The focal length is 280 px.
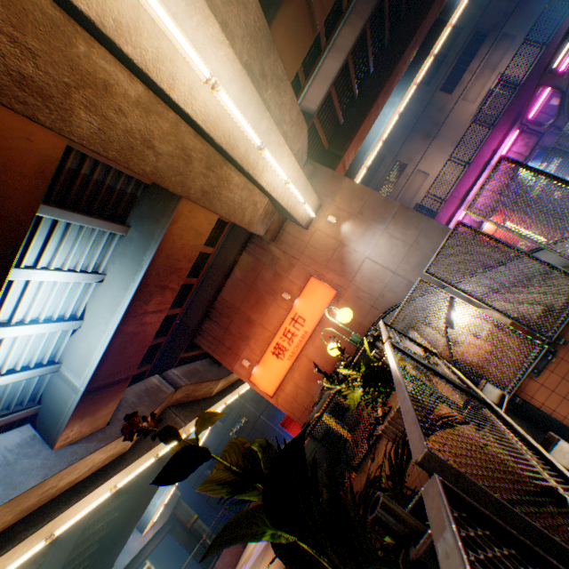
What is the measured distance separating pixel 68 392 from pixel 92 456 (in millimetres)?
2759

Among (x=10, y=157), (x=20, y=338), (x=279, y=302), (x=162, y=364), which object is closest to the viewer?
(x=10, y=157)

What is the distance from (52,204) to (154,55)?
495cm

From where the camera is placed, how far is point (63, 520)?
32.1ft

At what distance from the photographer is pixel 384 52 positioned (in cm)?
1766

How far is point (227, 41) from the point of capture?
5.18 metres

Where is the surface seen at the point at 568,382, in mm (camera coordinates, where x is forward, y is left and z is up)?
(5074, -5066, -1752)

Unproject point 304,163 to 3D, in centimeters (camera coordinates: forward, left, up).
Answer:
(1409, -99, 601)

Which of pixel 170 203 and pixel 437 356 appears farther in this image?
pixel 170 203

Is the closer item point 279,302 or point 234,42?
point 234,42

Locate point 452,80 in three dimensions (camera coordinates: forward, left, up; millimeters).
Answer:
(36531, -21519, 26200)

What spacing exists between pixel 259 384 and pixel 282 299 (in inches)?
190

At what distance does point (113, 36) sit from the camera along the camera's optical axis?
12.3 feet

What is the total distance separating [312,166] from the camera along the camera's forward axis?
15.2 metres

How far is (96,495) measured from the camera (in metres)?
10.9

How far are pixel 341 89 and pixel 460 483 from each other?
66.6 feet

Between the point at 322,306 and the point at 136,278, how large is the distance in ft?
28.9

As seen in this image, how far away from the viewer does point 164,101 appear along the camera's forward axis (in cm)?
534

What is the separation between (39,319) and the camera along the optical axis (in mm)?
8391

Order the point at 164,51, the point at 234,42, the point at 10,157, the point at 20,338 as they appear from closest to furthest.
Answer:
the point at 164,51
the point at 10,157
the point at 234,42
the point at 20,338

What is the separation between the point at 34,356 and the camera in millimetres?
8938

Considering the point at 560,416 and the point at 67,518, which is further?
the point at 67,518

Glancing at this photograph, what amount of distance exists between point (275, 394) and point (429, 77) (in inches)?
1741
